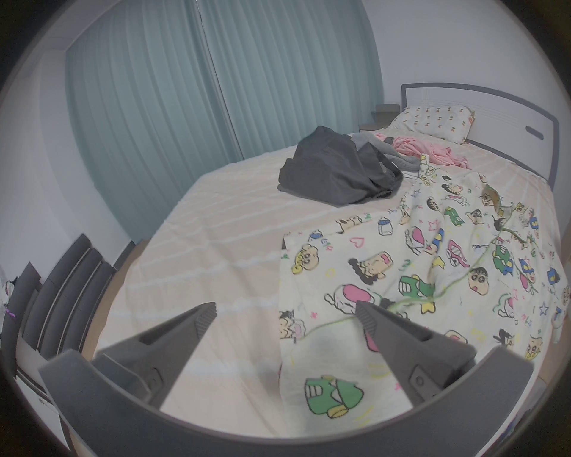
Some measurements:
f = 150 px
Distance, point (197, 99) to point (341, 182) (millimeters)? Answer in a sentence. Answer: I get 1458 mm.
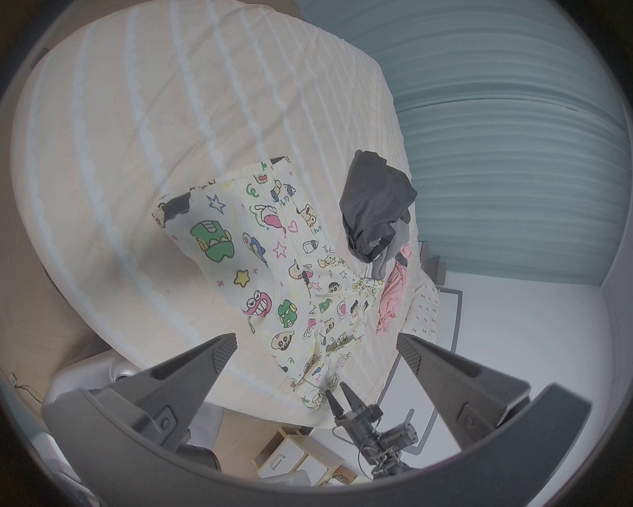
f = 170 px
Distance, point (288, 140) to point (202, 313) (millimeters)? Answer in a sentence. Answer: I get 317 mm.
